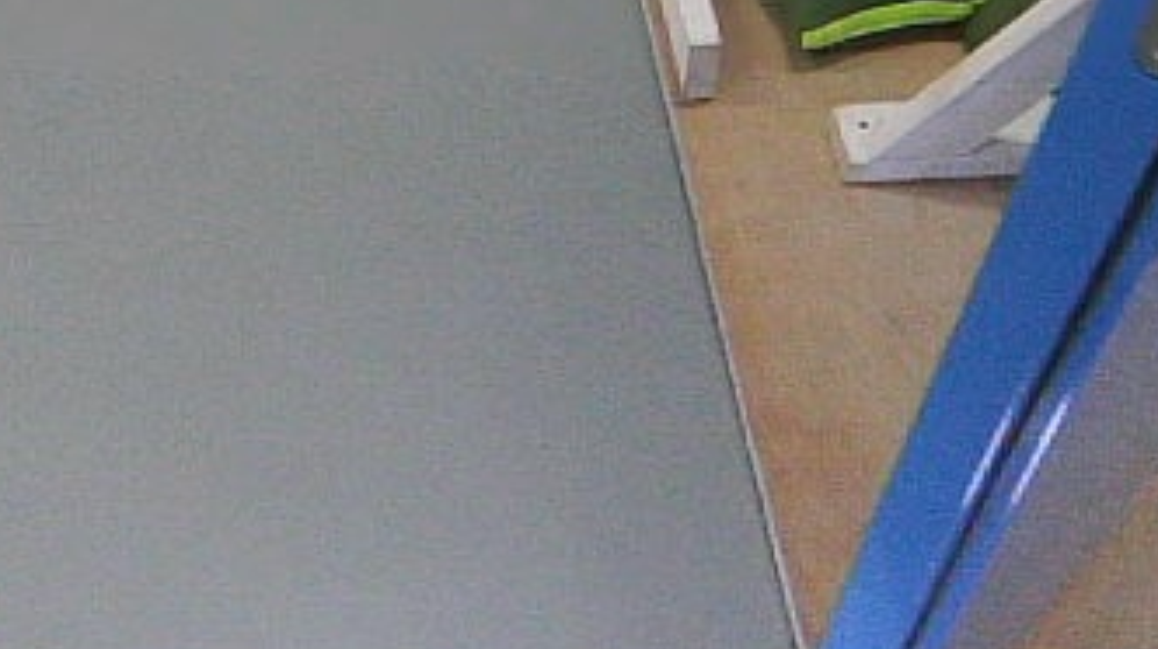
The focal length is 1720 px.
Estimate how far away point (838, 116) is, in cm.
173.4
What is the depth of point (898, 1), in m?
1.793
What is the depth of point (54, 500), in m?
1.482
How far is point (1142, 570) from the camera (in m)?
1.416
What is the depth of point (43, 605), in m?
1.433
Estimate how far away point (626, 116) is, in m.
1.778
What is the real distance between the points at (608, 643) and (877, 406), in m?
0.335
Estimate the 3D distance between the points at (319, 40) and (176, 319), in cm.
39.8
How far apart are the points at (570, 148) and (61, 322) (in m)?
0.541
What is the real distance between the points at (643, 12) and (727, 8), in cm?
9.0
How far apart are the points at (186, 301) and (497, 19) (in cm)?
49.6
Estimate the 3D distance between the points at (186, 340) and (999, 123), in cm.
80.3
